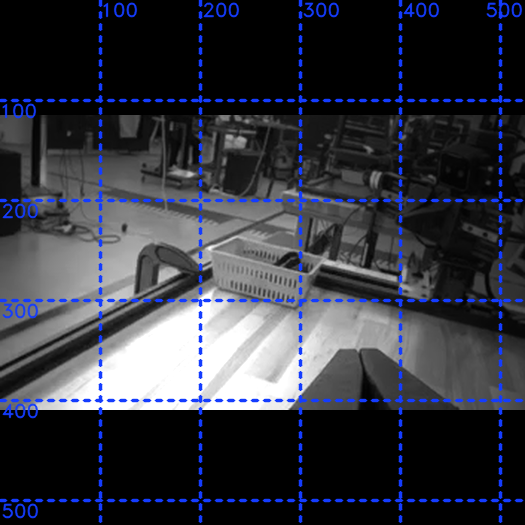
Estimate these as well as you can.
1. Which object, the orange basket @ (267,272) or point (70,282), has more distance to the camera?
point (70,282)
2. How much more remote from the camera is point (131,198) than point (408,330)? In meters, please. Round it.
4.66
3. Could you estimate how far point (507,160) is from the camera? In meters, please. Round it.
0.60
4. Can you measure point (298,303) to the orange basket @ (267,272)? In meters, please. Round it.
0.06
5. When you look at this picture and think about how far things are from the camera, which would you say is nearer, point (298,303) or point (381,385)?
point (381,385)
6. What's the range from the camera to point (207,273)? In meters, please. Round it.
0.73
